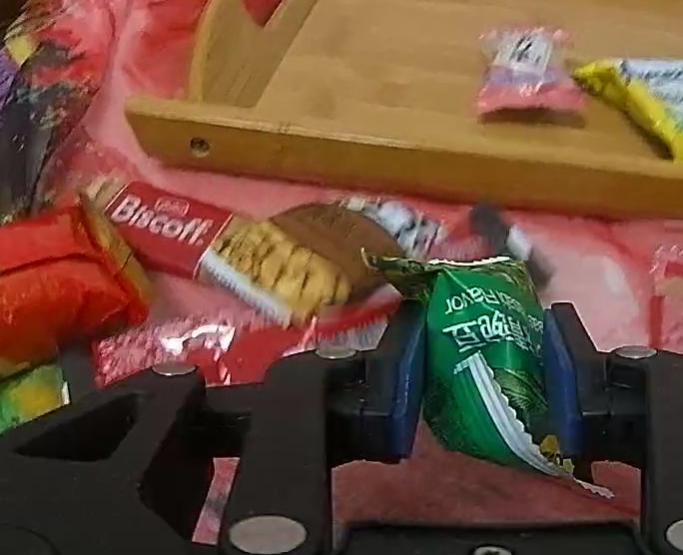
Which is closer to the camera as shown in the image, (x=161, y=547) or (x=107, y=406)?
(x=161, y=547)

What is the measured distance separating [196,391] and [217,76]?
22.5 centimetres

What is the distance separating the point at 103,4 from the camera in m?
0.40

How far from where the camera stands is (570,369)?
0.11m

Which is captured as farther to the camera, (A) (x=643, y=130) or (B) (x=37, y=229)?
(A) (x=643, y=130)

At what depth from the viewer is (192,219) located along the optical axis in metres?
0.27

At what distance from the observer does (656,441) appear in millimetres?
79

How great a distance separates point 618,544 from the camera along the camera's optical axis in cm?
6.3

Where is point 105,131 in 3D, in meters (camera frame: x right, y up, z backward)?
(-0.107, 0.060, -0.317)

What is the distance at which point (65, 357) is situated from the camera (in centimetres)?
21.3

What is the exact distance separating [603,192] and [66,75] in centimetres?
25.0

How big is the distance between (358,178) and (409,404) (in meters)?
0.18

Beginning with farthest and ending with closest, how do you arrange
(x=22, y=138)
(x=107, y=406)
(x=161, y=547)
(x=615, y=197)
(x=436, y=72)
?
(x=436, y=72) > (x=22, y=138) > (x=615, y=197) > (x=107, y=406) > (x=161, y=547)

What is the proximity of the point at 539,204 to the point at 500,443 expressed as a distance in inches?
6.70

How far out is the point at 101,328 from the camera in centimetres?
22.2

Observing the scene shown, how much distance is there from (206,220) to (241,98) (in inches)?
2.72

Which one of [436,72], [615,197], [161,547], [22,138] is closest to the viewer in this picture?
[161,547]

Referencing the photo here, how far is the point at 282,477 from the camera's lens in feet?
0.25

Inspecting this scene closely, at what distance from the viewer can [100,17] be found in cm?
38.7

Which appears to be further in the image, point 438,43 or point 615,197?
point 438,43

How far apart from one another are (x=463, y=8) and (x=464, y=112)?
0.379 ft

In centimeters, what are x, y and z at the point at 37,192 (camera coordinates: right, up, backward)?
(-12.3, 2.9, -28.1)

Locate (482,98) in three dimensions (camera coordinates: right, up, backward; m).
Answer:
(0.059, 0.076, -0.306)
